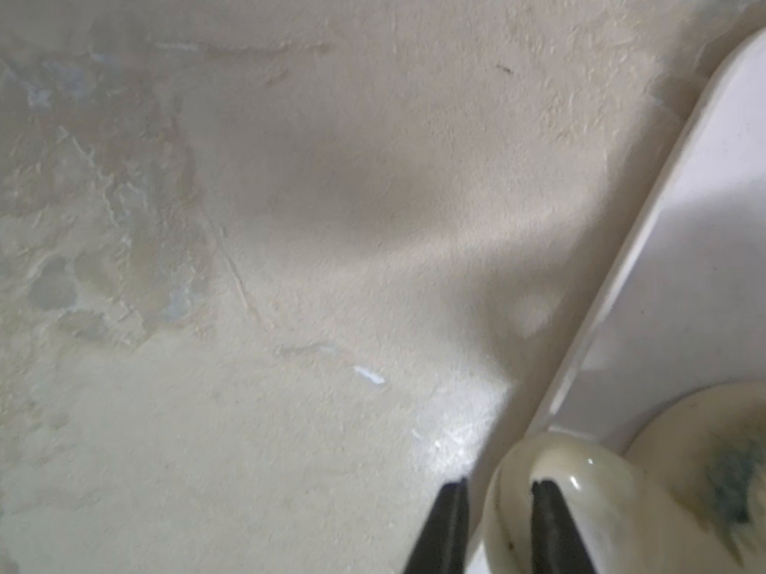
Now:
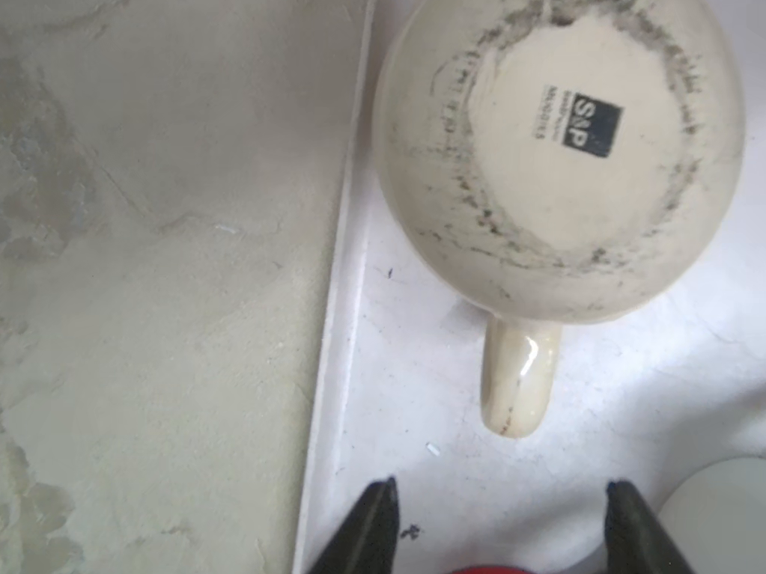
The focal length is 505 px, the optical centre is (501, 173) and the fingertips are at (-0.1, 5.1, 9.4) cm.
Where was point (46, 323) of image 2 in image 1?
[93, 425]
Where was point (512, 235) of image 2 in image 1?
out of view
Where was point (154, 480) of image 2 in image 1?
out of view
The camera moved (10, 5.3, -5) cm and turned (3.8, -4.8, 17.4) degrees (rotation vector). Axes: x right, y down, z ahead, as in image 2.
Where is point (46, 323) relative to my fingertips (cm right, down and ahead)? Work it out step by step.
Same point in image 1: (93, 425)
Lens distortion: small
Corrected for the turn = (93, 425) rotated by (-3.8, 4.8, -17.4) degrees = (238, 557)
Parallax in y = 557 − 323 = 234 px
Pixels from centre = 557 − 173 = 384 px
Depth = (focal length × move down − pixels from centre × move ahead) ÷ parallax = (505 × 5.3 − 384 × (-5)) ÷ 234 = (2676.5 − (-1920)) ÷ 234 = 4596.5 ÷ 234 = 19.6 cm
Right of the camera ≈ -17.7 cm
Down from the camera ≈ 5.5 cm
From the fingertips = (right, down, depth) − fingertips = (-17.7, 5.5, 19.6) − (-0.1, 5.1, 9.4) = (-17.6, 0.4, 10.2) cm
Is that point where the fingertips would close? no
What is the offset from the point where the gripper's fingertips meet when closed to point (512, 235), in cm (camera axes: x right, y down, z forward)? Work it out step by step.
Same point in image 1: out of view, so can't triangulate
Depth ≈ 11.0 cm
Right of the camera = (x − centre x) × depth ÷ focal length = (512 − 501) × 11.0 ÷ 505 = 0.2 cm
Down from the camera = (y − centre y) × depth ÷ focal length = (235 − 173) × 11.0 ÷ 505 = 1.4 cm
From the fingertips = (right, down, depth) − fingertips = (0.2, 1.4, 11.0) − (-0.1, 5.1, 9.4) = (0.3, -3.7, 1.6) cm
Is that point where the fingertips would close? no
